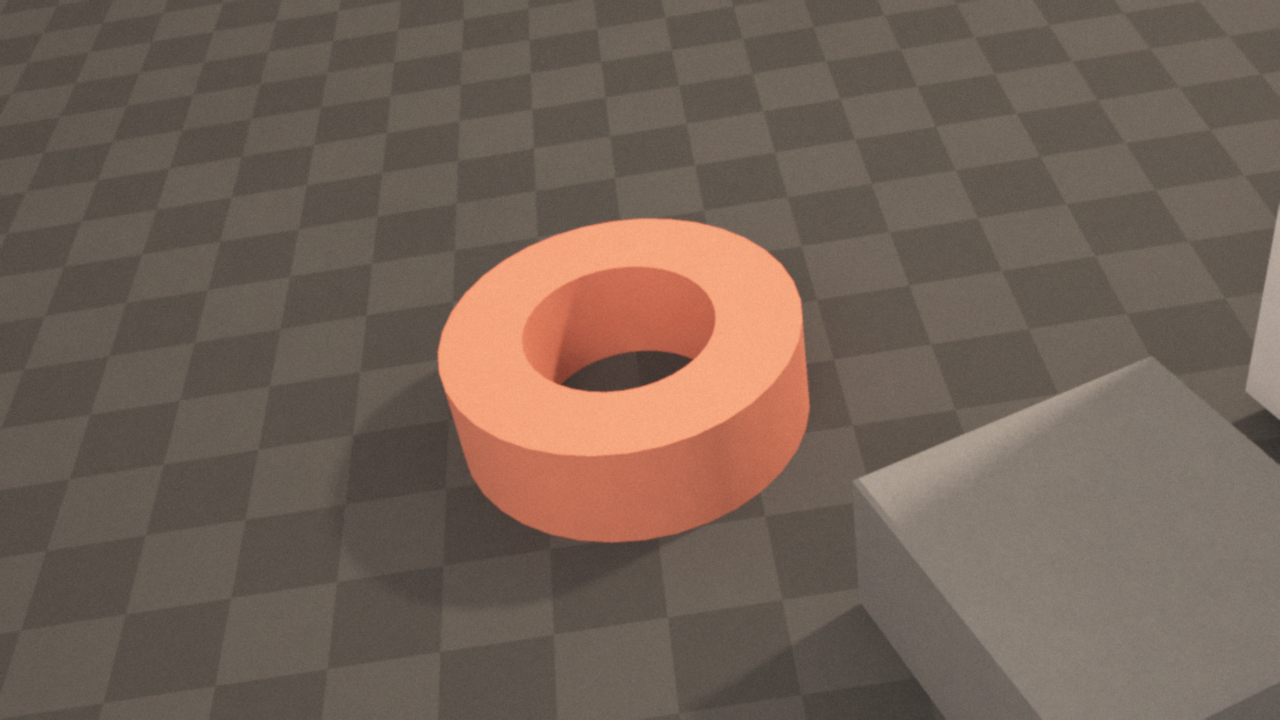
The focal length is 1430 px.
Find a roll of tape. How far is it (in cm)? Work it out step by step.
Position in the image: (645, 434)
Edge pixels: (447, 396), (805, 365)
Apparent span = sqrt((805 - 447)^2 + (396 - 365)^2) = 359 px
Real span ≈ 5.7 cm
Depth = focal length * real span / apparent span = 1430 * 5.7 / 359 = 22.7 cm
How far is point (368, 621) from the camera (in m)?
0.218
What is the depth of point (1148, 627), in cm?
16.6
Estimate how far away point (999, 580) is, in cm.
17.4
